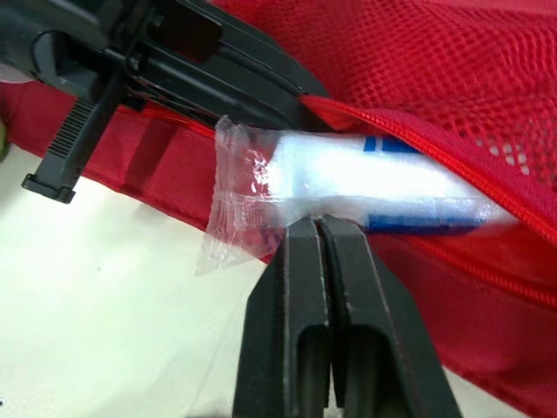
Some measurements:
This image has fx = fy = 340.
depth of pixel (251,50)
0.107 m from the camera.
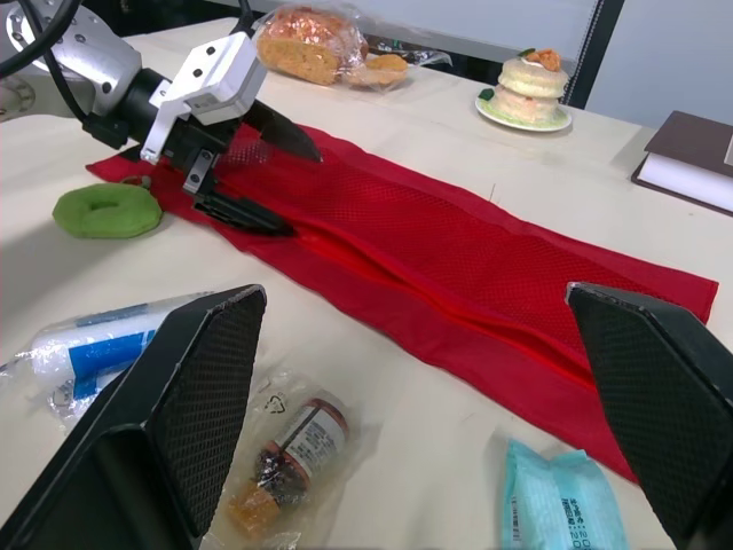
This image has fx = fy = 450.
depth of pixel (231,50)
0.265 m from the camera.
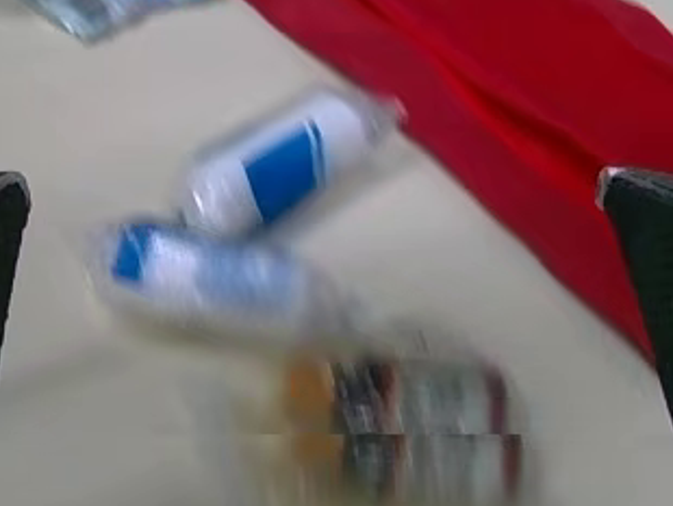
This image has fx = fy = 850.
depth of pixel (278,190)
0.301 m from the camera.
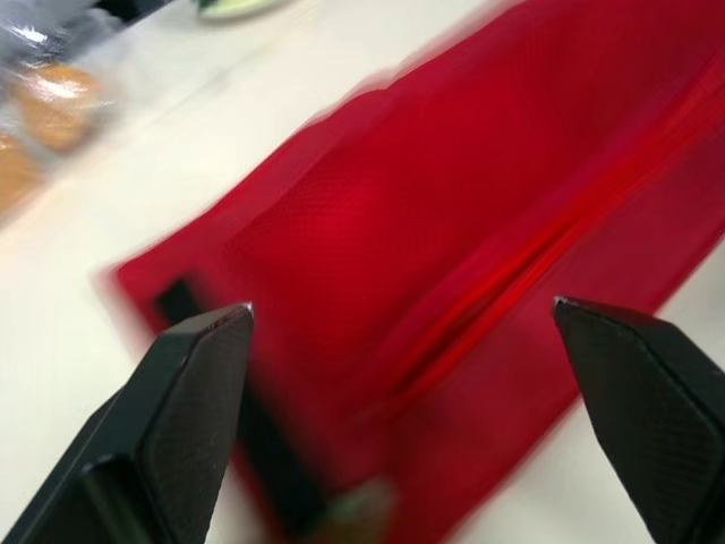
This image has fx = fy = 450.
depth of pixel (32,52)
0.397 m from the camera.
